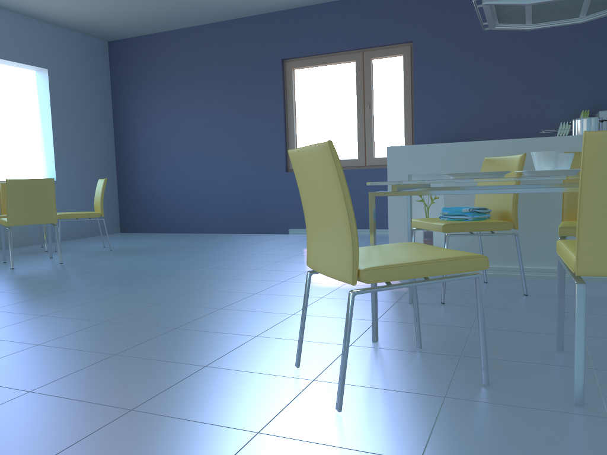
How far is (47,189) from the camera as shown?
421cm

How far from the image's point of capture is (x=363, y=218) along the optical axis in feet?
18.6

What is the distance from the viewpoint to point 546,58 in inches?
191

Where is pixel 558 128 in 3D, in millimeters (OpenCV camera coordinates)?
(2357, -911, 4855)

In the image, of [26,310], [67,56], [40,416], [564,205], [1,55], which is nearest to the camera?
[40,416]

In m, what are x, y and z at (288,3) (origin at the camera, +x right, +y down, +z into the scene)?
(-0.16, -2.39, 5.61)

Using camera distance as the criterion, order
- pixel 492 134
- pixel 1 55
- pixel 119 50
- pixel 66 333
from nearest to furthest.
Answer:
pixel 66 333
pixel 492 134
pixel 1 55
pixel 119 50

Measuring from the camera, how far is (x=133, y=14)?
19.0ft

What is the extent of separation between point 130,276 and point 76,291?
19.8 inches

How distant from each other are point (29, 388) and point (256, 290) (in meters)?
1.47

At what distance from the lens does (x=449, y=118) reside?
5.23 metres

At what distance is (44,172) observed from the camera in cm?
616

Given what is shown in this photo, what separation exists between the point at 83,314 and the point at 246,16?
4.50 metres

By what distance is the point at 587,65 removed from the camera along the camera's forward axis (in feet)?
15.5

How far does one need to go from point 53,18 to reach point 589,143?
20.0ft

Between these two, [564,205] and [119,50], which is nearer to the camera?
[564,205]

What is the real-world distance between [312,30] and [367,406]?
5049mm

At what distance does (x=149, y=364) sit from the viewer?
179 centimetres

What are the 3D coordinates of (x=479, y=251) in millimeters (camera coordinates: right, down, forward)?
(981, 133, 2923)

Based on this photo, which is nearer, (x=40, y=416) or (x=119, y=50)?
(x=40, y=416)

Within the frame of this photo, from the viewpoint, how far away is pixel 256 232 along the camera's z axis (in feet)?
20.4

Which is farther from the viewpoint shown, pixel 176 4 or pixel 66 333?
pixel 176 4

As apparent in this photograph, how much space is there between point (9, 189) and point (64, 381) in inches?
116
